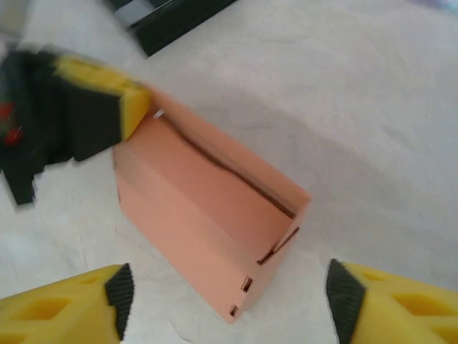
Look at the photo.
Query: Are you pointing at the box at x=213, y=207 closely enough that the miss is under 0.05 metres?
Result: Yep.
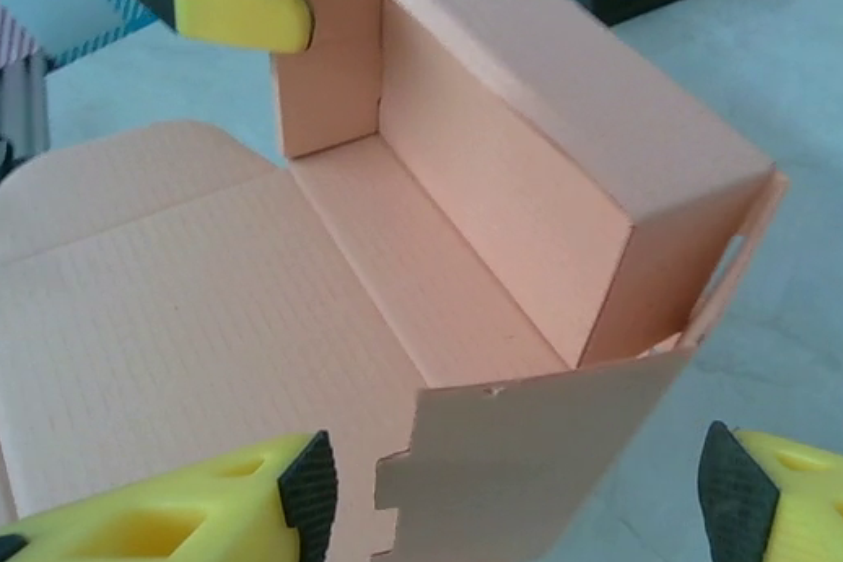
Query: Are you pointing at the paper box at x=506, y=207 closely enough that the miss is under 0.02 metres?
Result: Yep.
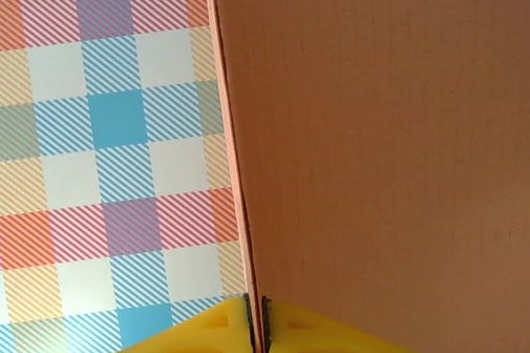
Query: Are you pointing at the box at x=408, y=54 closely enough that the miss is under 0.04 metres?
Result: Nope.
